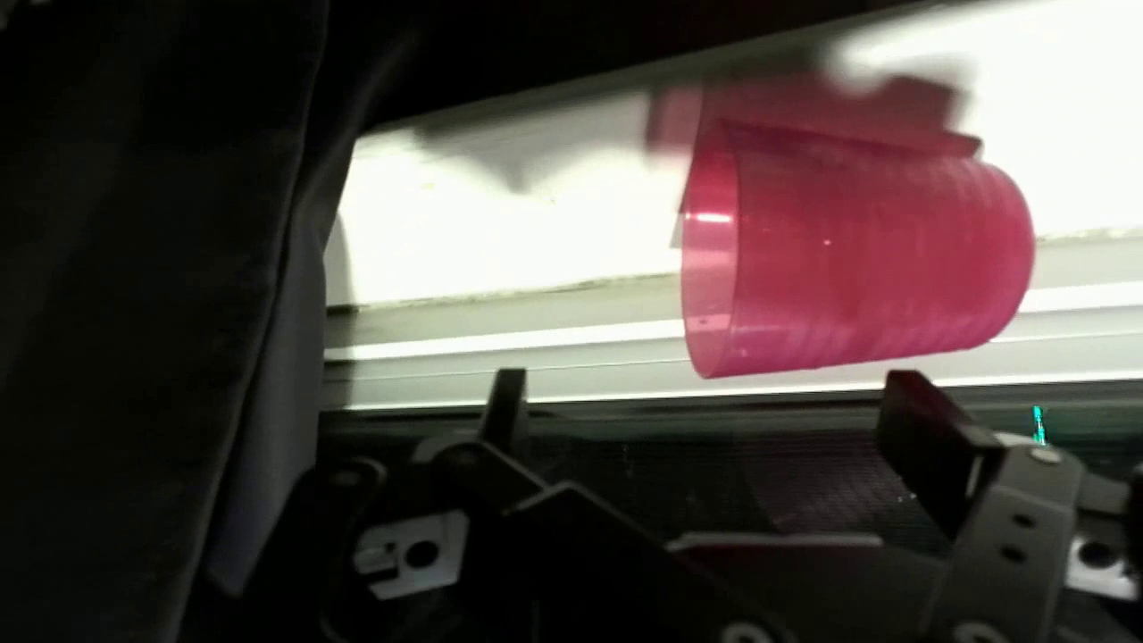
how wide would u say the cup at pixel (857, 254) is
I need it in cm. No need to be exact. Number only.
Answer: 6
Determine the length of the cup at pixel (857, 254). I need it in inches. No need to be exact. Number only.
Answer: 4
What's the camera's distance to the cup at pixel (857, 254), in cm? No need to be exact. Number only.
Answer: 17
